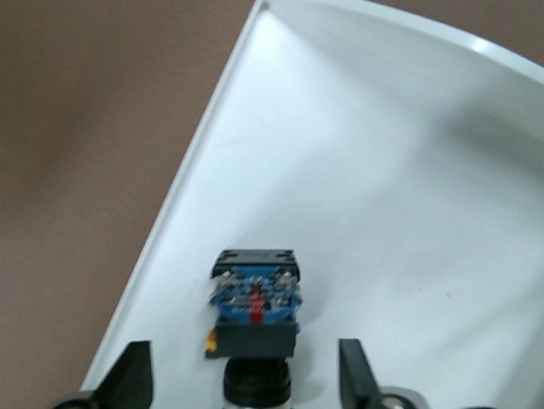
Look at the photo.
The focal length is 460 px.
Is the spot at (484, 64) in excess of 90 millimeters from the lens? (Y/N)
Y
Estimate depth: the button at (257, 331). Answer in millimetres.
approximately 188 millimeters
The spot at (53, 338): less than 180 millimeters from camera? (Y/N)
N
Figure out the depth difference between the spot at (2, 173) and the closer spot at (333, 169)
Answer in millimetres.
approximately 74 millimeters
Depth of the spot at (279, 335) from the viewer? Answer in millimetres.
approximately 188 millimeters
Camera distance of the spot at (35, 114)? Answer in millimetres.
approximately 276 millimeters
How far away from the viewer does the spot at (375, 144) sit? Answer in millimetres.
approximately 206 millimeters
